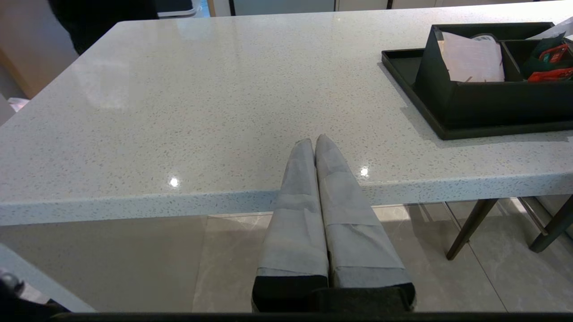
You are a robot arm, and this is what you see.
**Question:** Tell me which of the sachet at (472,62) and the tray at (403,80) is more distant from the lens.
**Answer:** The farther one is the tray.

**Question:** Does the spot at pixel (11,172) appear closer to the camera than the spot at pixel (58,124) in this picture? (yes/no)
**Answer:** Yes.

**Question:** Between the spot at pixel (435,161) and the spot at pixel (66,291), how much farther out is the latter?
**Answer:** I'd say 12.4 centimetres.

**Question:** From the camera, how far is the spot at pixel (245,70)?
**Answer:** Maybe 52.0 centimetres.

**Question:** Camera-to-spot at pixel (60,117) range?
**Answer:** 41.9 centimetres from the camera.

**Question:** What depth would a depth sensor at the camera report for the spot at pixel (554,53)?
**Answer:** Depth: 37.6 centimetres.

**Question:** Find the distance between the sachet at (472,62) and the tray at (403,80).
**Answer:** ~10.5 centimetres

